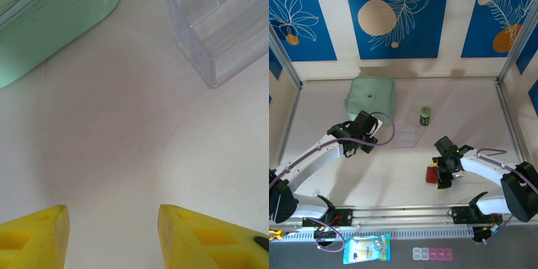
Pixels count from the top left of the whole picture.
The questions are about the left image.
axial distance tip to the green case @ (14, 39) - 15 centimetres.
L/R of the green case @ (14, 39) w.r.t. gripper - Left.
